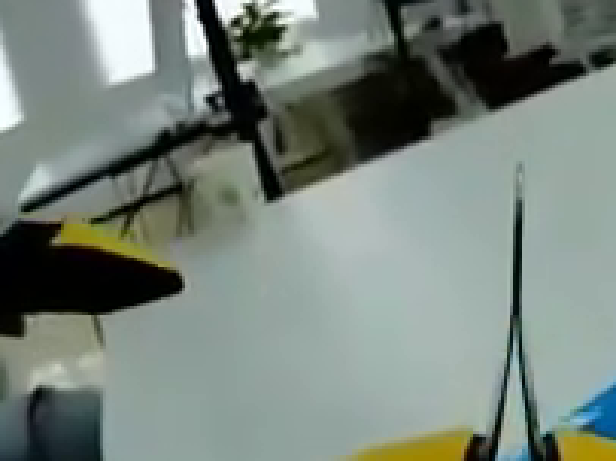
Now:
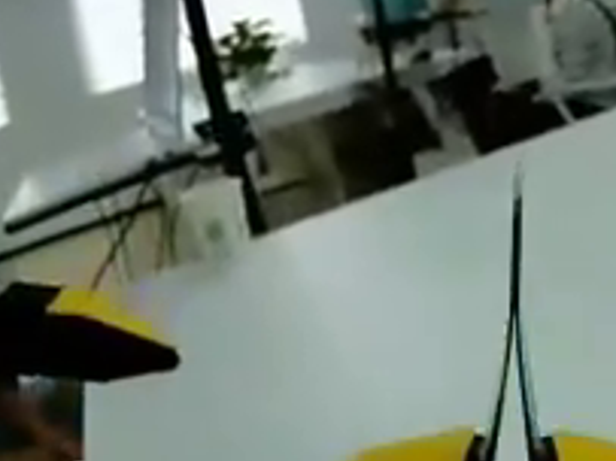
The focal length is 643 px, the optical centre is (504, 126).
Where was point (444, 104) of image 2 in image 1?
[457, 71]
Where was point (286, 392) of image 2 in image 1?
[303, 346]
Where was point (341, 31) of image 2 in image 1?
[350, 6]
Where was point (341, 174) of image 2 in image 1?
[355, 142]
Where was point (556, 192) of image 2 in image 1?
[568, 141]
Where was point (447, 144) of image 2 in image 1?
[461, 109]
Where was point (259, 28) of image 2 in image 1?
[268, 8]
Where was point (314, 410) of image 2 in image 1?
[330, 362]
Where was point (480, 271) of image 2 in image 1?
[495, 218]
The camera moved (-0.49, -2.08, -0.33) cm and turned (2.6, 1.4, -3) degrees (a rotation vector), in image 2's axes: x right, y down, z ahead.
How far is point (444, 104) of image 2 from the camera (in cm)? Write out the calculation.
Match in image 1: (457, 71)
Lens distortion: small
Corrected for the turn = (457, 71) rotated by (-2.6, -1.4, 3) degrees = (444, 97)
Disparity in y = 97 − 104 = -7 px, too small to triangulate
Depth ≈ 244.3 cm
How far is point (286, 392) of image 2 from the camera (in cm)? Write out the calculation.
Match in image 1: (303, 346)
Lens distortion: too large to triangulate
Depth ≈ 36.8 cm
